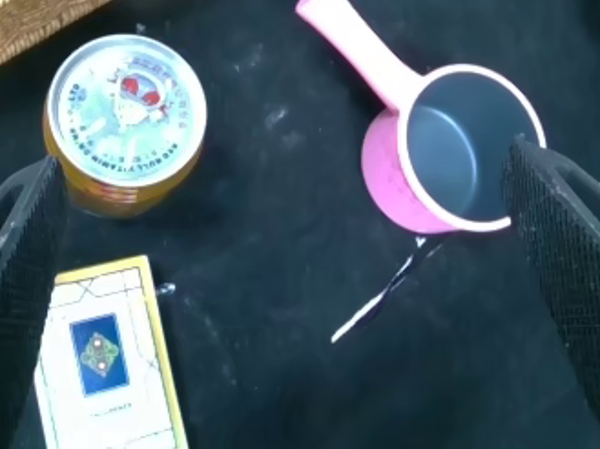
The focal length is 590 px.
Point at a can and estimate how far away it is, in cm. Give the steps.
Location: (124, 119)
Edges: (89, 42), (161, 198)
Size in pixels = √((161 - 89)² + (198 - 42)²) = 172 px
Real size ≈ 6.6 cm
Distance = focal length × real size / size in pixels = 590 × 6.6 / 172 = 22.6 cm
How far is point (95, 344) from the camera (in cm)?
27.6
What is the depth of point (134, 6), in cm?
31.9
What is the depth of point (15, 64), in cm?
29.9
